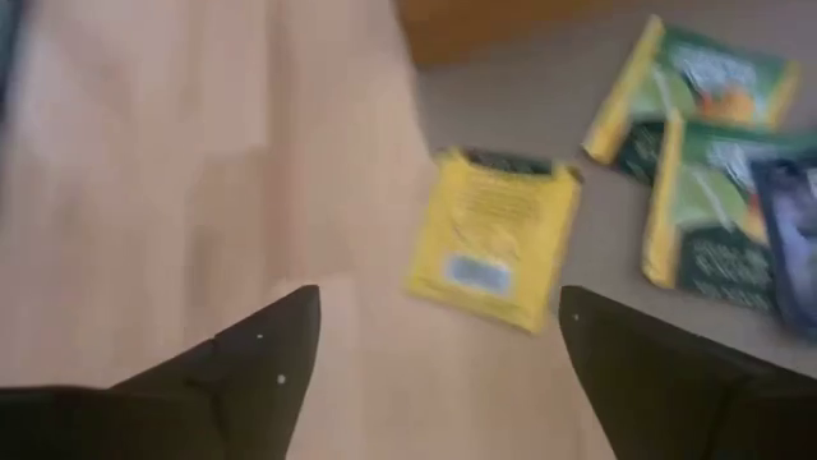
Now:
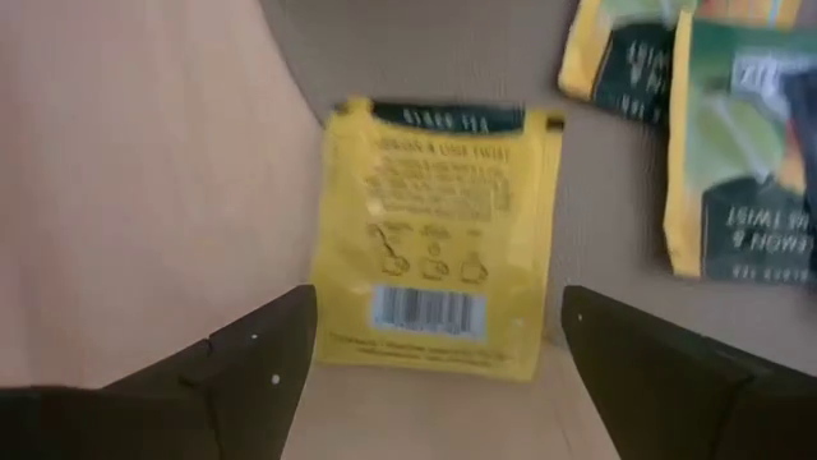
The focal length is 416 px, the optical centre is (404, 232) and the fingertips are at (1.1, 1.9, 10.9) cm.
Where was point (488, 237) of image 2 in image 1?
[521, 238]
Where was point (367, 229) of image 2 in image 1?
[451, 224]
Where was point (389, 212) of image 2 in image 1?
[465, 215]
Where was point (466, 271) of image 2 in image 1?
[505, 256]
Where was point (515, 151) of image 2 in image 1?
[545, 187]
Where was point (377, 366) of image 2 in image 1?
[442, 301]
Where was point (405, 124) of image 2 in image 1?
[480, 163]
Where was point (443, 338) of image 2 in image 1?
[484, 293]
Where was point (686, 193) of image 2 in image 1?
[666, 228]
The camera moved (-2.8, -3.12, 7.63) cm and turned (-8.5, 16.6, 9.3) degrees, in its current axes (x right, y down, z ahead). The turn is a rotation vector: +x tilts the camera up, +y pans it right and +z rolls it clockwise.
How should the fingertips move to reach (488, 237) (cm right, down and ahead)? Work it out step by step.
Match in image 1: (521, 238)
Lens distortion: small
Corrected for the turn = (521, 238) rotated by (8.5, -16.6, -9.3) degrees = (393, 168)
Shift in x = 393 − 488 = -95 px
Pixels from centre = 393 − 404 = -11 px
Depth = (focal length × move right − pixels from centre × move ahead) ÷ shift = (416 × (-2.8) − (-11) × 7.63) ÷ (-95) = (-1164.8 − (-83.93)) ÷ (-95) = -1080.87 ÷ (-95) = 11.4 cm
Right of the camera = (x − centre x) × depth ÷ focal length = (488 − 404) × 11.4 ÷ 416 = 2.3 cm
Down from the camera = (y − centre y) × depth ÷ focal length = (237 − 232) × 11.4 ÷ 416 = 0.1 cm
Offset = (right, down, depth) − fingertips = (2.3, 0.1, 11.4) − (1.1, 1.9, 10.9) = (1.2, -1.8, 0.5) cm
Would closing now pinch that exact spot? maybe
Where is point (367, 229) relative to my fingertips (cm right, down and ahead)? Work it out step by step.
Match in image 1: (451, 224)
Lens distortion: small
Corrected for the turn = (451, 224) rotated by (8.5, -16.6, -9.3) degrees = (322, 163)
Shift in y = 163 − 229 = -66 px
Pixels from centre = 163 − 232 = -69 px
Depth = (focal length × move down − pixels from centre × move ahead) ÷ shift = (416 × (-3.12) − (-69) × 7.63) ÷ (-66) = (-1297.92 − (-526.47)) ÷ (-66) = -771.45 ÷ (-66) = 11.7 cm
Right of the camera = (x − centre x) × depth ÷ focal length = (367 − 404) × 11.7 ÷ 416 = -1.0 cm
Down from the camera = (y − centre y) × depth ÷ focal length = (229 − 232) × 11.7 ÷ 416 = -0.1 cm
Offset = (right, down, depth) − fingertips = (-1.0, -0.1, 11.7) − (1.1, 1.9, 10.9) = (-2.1, -2.0, 0.8) cm
Would closing now pinch that exact spot? maybe
